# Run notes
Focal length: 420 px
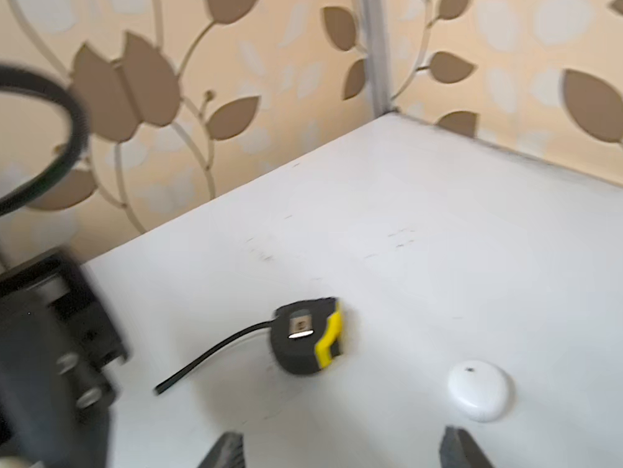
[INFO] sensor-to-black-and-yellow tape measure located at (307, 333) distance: 39 cm
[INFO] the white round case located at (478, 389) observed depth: 34 cm
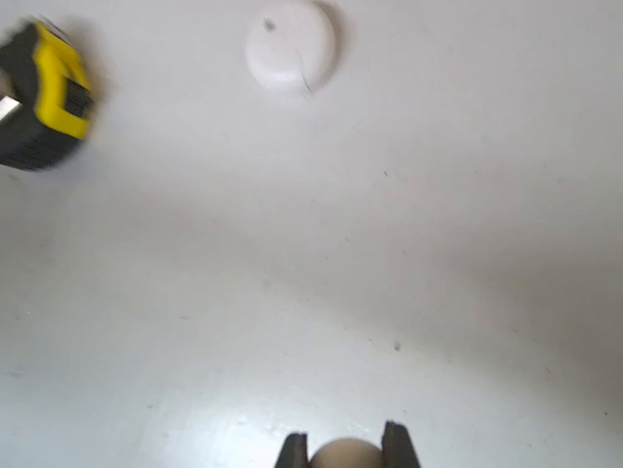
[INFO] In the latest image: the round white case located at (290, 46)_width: 5 cm
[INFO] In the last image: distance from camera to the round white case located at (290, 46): 22 cm
